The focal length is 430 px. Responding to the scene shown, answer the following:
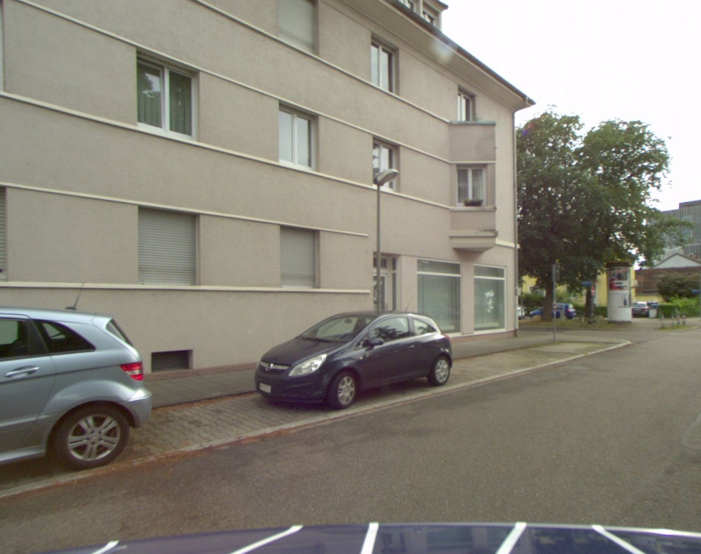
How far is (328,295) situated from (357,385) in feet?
16.2

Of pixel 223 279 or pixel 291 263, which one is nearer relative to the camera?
pixel 223 279

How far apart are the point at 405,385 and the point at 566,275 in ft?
74.9

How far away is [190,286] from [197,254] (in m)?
0.69

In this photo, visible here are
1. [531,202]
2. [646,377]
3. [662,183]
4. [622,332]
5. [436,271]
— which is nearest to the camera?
[646,377]

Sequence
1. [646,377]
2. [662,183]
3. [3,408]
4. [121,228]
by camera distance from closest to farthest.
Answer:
[3,408] → [121,228] → [646,377] → [662,183]

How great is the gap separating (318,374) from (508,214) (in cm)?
1429

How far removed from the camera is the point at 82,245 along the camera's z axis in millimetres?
7898

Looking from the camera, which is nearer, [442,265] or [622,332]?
[442,265]

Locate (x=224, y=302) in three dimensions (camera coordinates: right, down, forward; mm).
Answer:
(-2661, 573, 9541)

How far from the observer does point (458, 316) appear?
52.3ft

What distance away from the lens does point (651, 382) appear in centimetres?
868

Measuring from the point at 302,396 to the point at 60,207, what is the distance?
209 inches

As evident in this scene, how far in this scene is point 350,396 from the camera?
6.61 m

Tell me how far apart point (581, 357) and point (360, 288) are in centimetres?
695

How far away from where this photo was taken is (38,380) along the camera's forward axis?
13.3 ft

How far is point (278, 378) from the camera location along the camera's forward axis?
6.34m

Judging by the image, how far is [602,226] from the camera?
2794cm

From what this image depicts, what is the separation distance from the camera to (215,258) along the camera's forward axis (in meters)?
9.48

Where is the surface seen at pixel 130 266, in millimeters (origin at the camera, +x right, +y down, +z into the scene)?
(-4057, -162, 8395)

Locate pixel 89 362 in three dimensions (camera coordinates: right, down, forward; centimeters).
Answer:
(-255, 85, 441)

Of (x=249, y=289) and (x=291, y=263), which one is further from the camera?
(x=291, y=263)

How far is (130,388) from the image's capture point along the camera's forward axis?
4543mm
